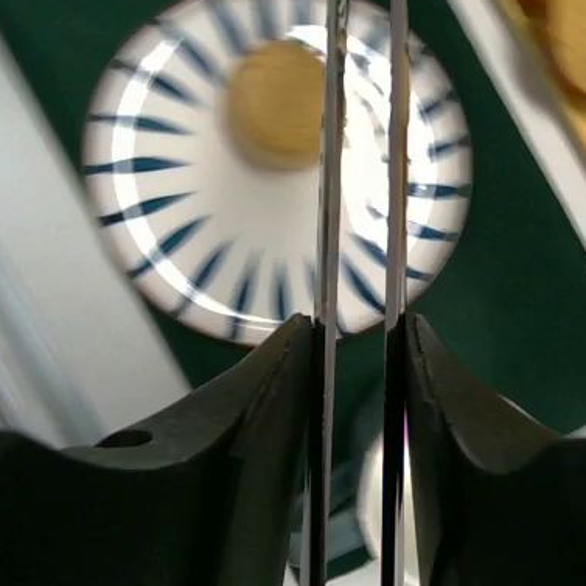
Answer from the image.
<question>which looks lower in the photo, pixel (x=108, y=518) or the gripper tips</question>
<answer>pixel (x=108, y=518)</answer>
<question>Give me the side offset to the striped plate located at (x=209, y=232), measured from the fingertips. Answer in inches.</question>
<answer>3.5 to the left</answer>
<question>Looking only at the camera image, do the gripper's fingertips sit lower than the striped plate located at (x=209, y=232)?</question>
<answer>yes</answer>
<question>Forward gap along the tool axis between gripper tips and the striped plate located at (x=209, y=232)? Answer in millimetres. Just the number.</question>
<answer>139</answer>
